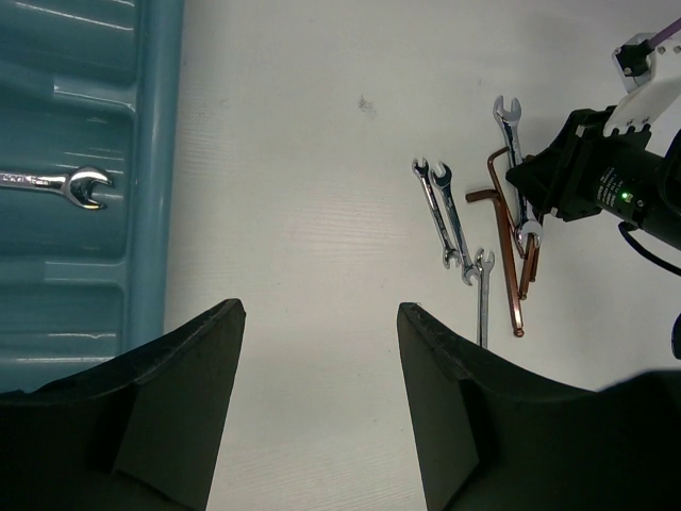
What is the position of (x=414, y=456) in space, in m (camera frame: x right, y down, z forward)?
(0.084, 0.209, 0.445)

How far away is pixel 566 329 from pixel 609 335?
0.258ft

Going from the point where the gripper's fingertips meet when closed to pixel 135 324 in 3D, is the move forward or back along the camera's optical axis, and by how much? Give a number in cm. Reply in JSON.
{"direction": "forward", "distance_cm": 10.9}

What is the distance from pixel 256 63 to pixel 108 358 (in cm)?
27.5

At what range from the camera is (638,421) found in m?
0.038

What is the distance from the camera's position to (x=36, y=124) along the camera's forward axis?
0.952 ft

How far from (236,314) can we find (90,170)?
23.9 cm

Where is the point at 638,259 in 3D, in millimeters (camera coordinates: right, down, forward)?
(405, -4, 550)

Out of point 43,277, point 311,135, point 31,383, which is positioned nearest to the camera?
point 43,277

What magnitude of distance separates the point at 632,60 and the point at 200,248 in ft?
1.220

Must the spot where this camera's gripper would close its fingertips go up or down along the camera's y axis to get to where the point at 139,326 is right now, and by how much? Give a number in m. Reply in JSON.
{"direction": "down", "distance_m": 0.023}

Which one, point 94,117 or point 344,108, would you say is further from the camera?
point 344,108

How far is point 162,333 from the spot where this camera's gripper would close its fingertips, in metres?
0.161

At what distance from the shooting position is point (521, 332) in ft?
1.568

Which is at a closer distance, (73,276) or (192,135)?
(73,276)

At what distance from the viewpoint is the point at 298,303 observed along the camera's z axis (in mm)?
388

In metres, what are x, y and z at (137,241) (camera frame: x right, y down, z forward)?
(-0.123, -0.013, 0.257)

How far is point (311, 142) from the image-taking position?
1.253ft

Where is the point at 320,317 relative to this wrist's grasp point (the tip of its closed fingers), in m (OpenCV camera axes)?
(-0.009, 0.036, 0.247)

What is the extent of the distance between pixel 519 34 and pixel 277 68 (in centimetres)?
28.4

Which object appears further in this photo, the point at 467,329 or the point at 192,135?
the point at 467,329

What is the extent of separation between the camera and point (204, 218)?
354 millimetres

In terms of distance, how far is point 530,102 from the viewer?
0.469m

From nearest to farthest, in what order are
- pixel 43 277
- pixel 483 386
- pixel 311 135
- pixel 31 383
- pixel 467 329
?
pixel 483 386 < pixel 43 277 < pixel 31 383 < pixel 311 135 < pixel 467 329

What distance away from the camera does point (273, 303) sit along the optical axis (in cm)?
38.0

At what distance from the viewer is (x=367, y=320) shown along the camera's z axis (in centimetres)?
41.4

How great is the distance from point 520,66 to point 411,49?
14.1 cm
